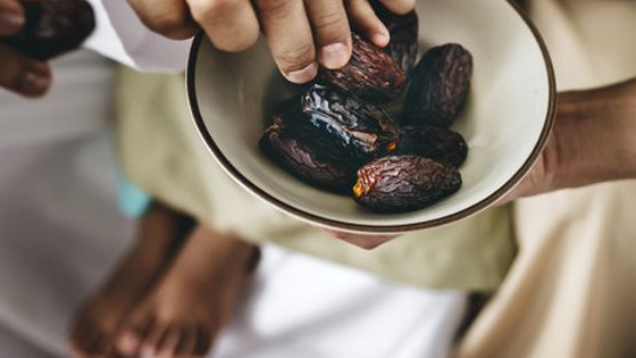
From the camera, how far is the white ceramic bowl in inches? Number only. 19.3
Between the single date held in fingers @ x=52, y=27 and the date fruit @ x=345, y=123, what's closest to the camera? date fruit
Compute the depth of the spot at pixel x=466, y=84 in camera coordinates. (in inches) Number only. 19.5
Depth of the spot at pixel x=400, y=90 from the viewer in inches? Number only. 19.4
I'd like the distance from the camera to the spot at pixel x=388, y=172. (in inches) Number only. 18.1
